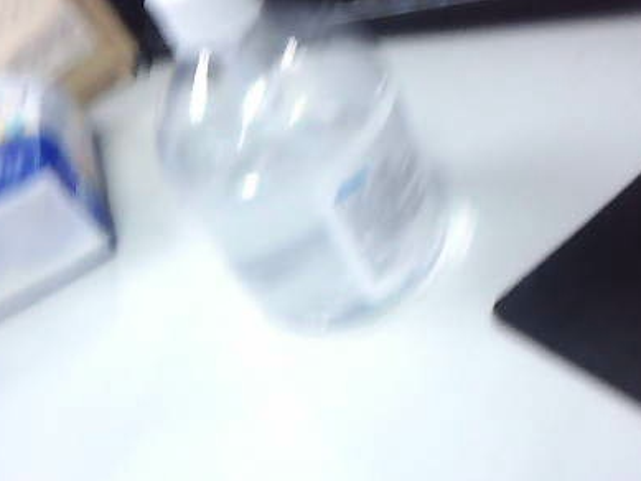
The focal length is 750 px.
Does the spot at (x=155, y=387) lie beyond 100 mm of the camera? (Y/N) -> Y
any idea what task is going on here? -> Hard to tell from this blurry frame, but the camera is close to a clear bottle, so it may be about to handle it.
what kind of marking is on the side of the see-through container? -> It has a pale label with a grey patch and a small blue mark, too blurred to read.
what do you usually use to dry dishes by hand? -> A tea towel
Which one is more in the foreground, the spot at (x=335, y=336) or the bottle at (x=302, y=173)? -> The bottle at (x=302, y=173) is in front.
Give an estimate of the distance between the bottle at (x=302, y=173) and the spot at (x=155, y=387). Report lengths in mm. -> About 113 mm apart.
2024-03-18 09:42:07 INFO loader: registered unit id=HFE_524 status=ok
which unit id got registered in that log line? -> HFE_524
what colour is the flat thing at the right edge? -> It's black.
